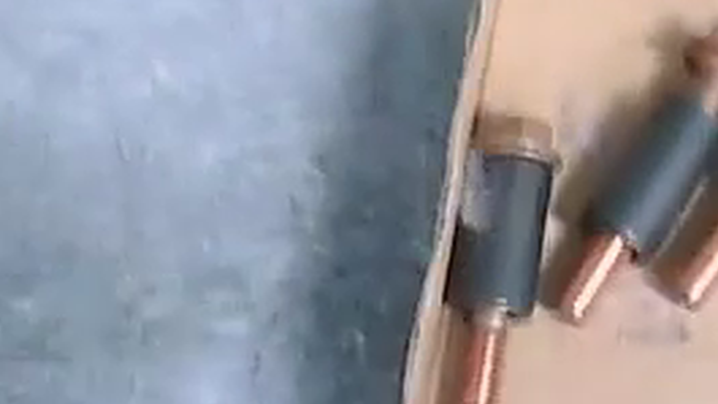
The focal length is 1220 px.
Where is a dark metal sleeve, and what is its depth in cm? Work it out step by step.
Pixel: (667, 164)
Opposite edges: (620, 234), (706, 106)
Span in pixels = sqrt((706 - 620)^2 + (234 - 106)^2) = 154 px
Physical span ≈ 3.5 cm
Distance = focal length * physical span / span in pixels = 1220 * 3.5 / 154 = 27.7 cm
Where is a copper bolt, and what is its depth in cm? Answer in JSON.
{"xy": [486, 329], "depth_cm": 26.0}
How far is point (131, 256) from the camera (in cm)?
28.1
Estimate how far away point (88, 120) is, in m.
0.290
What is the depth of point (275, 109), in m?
0.288
